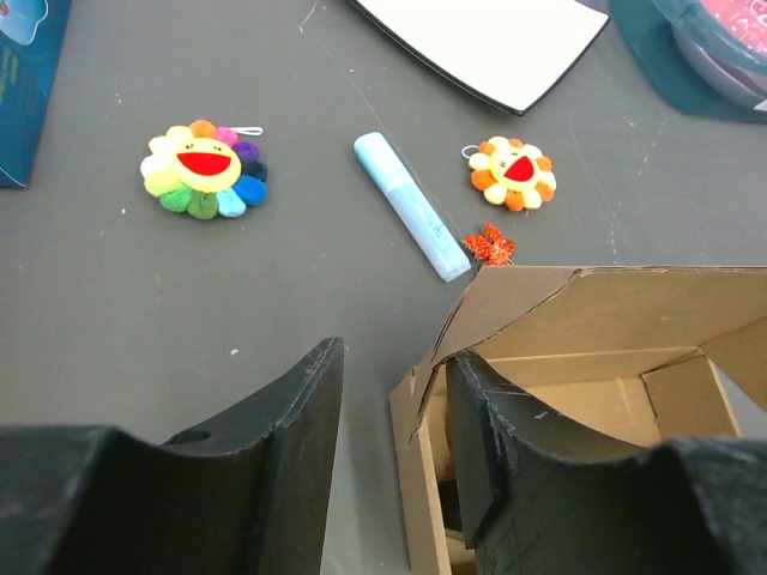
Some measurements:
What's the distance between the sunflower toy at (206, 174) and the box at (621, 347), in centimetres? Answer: roughly 24.7 cm
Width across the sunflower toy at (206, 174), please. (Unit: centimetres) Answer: roughly 7.1 cm
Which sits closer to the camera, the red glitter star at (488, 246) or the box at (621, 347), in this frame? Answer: the box
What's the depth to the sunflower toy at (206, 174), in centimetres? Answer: roughly 27.3 cm
